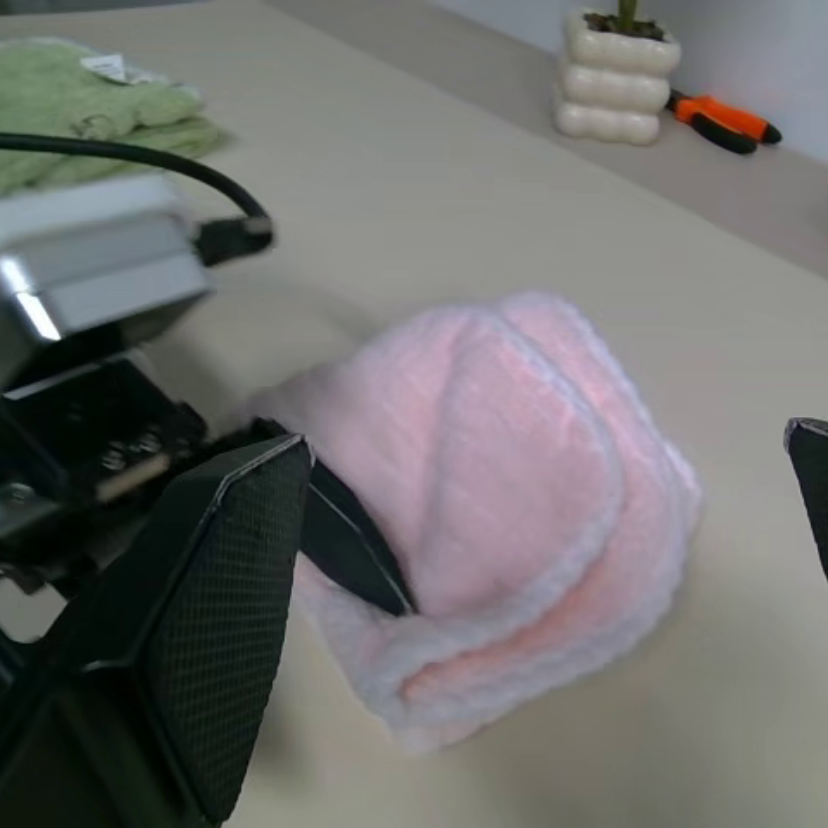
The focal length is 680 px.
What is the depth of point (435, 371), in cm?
21.5
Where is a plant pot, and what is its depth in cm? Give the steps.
Location: (614, 76)
Edge pixels: (559, 69), (668, 90)
Size in pixels = sqrt((668 - 559)^2 + (90 - 69)^2) = 111 px
Physical size: about 8.6 cm
Distance = focal length * physical size / size in pixels = 680 * 8.6 / 111 = 52.7 cm
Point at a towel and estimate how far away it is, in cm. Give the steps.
Location: (511, 464)
Edge pixels: (389, 331), (569, 681)
Size in pixels = sqrt((569 - 389)^2 + (681 - 331)^2) = 394 px
Physical size: about 12.3 cm
Distance = focal length * physical size / size in pixels = 680 * 12.3 / 394 = 21.2 cm
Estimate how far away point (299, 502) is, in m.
0.097
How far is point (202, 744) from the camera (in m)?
0.064
